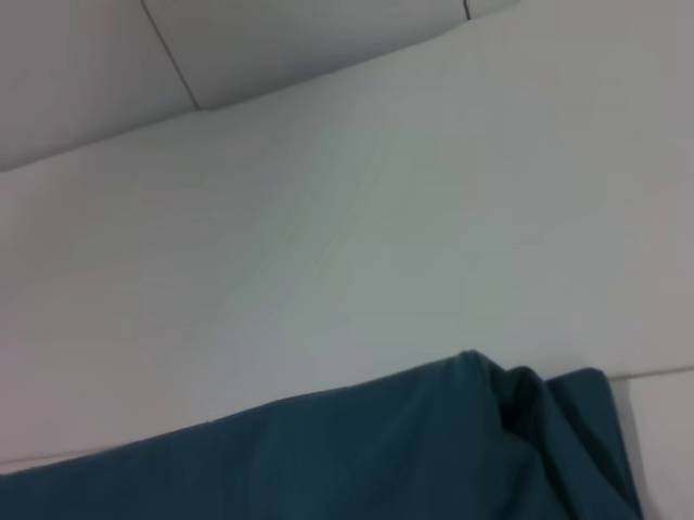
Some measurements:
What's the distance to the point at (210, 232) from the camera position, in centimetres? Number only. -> 62.0
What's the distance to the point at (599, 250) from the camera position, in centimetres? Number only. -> 40.3
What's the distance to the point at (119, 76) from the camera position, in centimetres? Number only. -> 93.7
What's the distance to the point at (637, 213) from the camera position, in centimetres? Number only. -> 41.7
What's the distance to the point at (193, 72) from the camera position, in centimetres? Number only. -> 91.3
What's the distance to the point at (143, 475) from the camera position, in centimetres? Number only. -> 39.5
